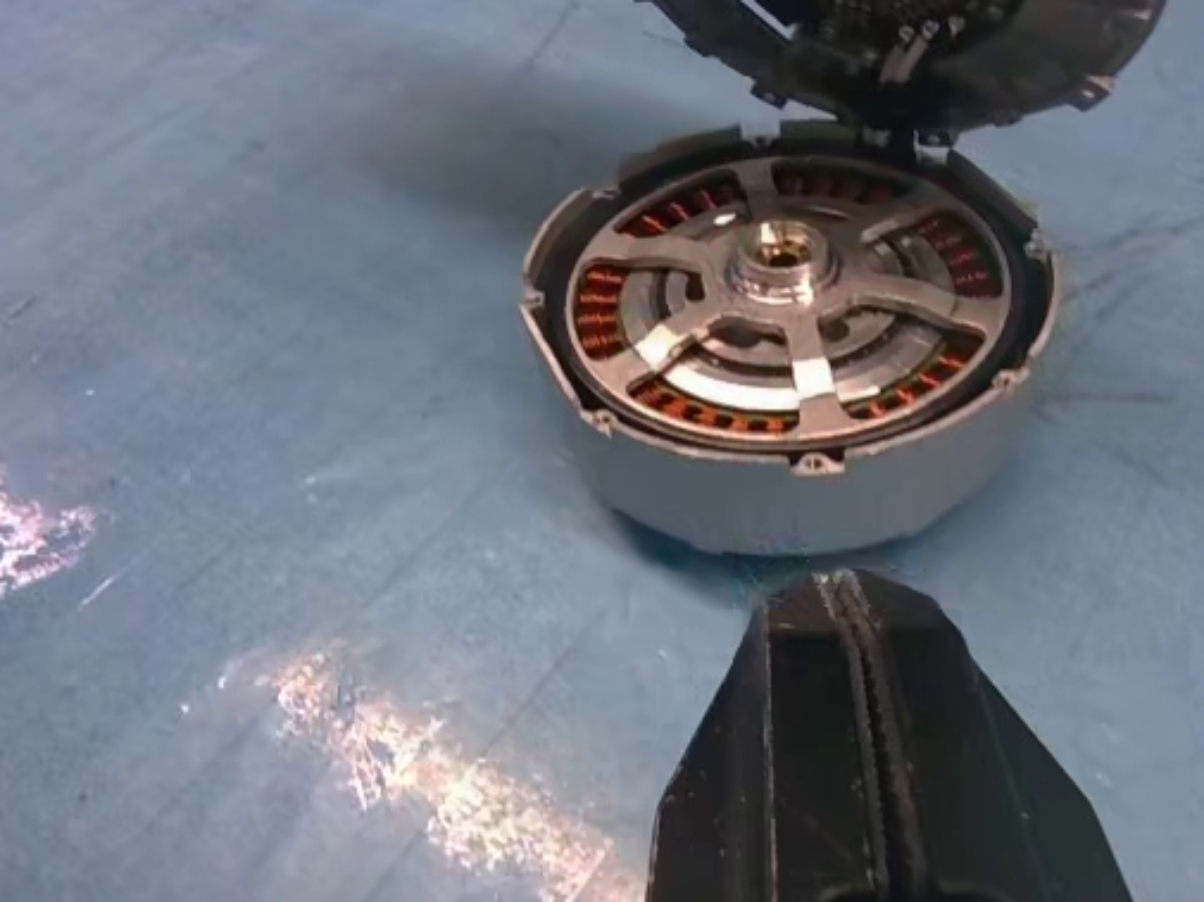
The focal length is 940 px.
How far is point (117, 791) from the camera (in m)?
0.148
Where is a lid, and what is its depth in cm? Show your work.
Location: (931, 32)
Edge pixels: (686, 33), (1148, 33)
Span in pixels = 1148 - 686 = 462 px
True span: about 8.5 cm
Distance from the camera = focal length * true span / span in pixels = 940 * 8.5 / 462 = 17.3 cm
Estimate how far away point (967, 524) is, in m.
0.171
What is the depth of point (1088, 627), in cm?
15.7
